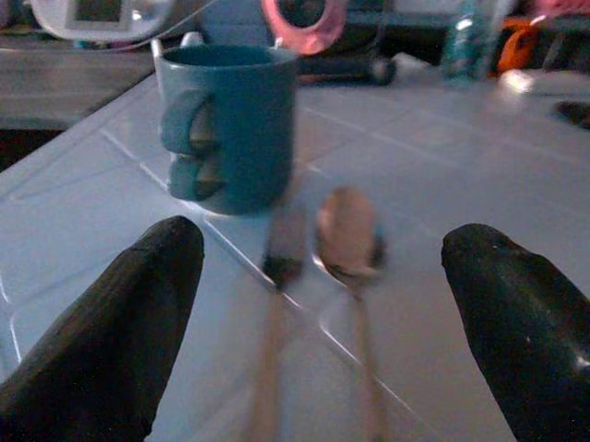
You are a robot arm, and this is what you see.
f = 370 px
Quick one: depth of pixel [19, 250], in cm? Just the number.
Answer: 20.9
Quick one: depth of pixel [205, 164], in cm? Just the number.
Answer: 20.3
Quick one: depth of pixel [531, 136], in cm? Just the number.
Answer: 35.9
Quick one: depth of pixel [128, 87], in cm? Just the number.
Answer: 55.6
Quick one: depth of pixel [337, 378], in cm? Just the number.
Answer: 13.5
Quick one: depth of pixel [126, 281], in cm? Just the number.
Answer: 6.7
